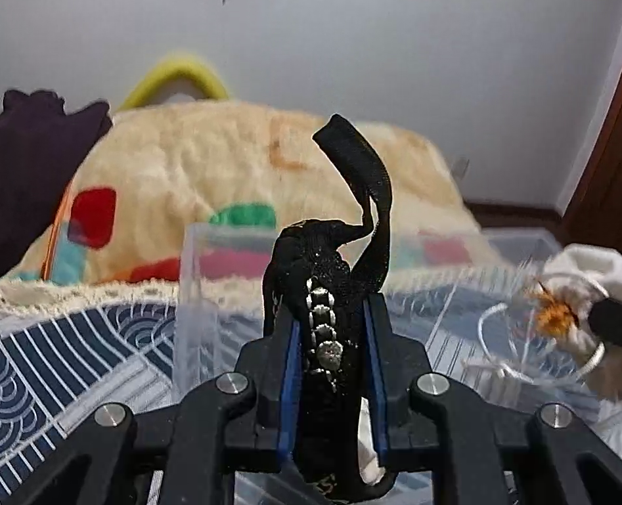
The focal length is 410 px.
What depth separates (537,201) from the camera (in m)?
2.132

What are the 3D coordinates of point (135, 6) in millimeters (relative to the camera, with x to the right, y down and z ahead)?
(-619, -815, 1097)

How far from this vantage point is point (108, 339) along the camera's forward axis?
0.238 metres

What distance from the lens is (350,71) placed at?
56.31 inches

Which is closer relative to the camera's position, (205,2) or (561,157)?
(205,2)

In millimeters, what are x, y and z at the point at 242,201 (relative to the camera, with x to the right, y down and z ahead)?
(-98, -71, 570)

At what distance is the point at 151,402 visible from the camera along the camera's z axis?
0.211 meters

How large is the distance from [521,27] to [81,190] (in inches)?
71.36

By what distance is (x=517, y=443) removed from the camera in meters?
0.067

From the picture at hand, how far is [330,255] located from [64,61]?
1.517m

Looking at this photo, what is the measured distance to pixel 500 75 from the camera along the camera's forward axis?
61.62 inches

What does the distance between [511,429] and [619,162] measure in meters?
2.343

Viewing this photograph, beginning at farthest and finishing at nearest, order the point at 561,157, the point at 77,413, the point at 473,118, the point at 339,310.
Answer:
1. the point at 561,157
2. the point at 473,118
3. the point at 77,413
4. the point at 339,310

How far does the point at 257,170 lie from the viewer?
0.618 metres

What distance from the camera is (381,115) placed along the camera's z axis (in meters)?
1.578

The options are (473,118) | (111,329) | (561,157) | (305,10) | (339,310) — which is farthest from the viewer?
(561,157)

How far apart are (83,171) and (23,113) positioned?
202 mm

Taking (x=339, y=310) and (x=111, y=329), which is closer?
(x=339, y=310)

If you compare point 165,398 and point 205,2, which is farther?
point 205,2

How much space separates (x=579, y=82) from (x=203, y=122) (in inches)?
79.51

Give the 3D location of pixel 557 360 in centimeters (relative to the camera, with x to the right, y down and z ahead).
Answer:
(18.3, 8.8, 25.8)

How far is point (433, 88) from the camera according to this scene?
5.062ft

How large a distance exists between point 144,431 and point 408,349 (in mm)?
63
